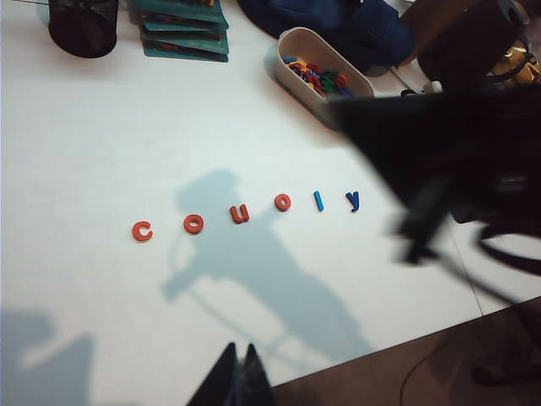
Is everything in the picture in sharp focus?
No, the dark foreground is blurry
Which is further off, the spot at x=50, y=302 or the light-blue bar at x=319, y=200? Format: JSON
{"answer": "light-blue bar at x=319, y=200"}
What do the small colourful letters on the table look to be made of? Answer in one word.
Plastic
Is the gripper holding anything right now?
No, the gripper doesn't appear to be holding anything.
